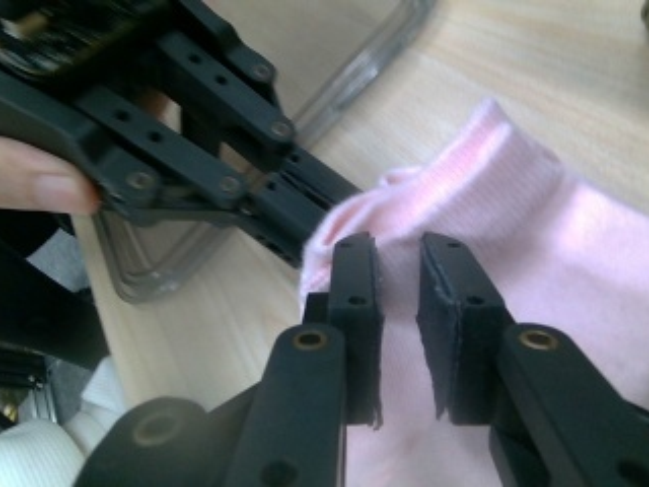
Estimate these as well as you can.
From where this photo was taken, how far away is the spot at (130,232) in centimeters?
The depth at the spot at (130,232) is 23.2 cm.
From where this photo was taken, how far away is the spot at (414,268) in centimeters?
The depth at the spot at (414,268) is 9.9 cm.
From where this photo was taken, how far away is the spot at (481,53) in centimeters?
The depth at the spot at (481,53) is 16.1 cm.
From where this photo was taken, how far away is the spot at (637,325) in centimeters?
The depth at the spot at (637,325) is 8.3 cm.
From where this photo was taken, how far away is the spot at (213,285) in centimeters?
The depth at the spot at (213,285) is 18.9 cm.
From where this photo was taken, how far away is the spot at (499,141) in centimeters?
The depth at the spot at (499,141) is 9.3 cm.
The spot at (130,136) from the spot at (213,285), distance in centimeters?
Going straight from the spot at (130,136) to the spot at (213,285) covers 8.2 cm.
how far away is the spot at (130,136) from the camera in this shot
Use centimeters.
Measured from the camera, the spot at (130,136) is 12.2 cm away.
